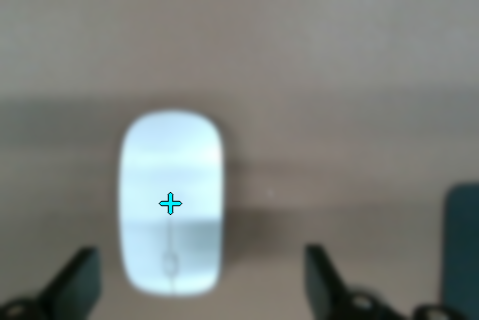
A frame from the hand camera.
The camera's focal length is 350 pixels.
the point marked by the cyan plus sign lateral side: Left
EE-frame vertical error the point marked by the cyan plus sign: 1.3 cm up
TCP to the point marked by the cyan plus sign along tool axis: 3.2 cm
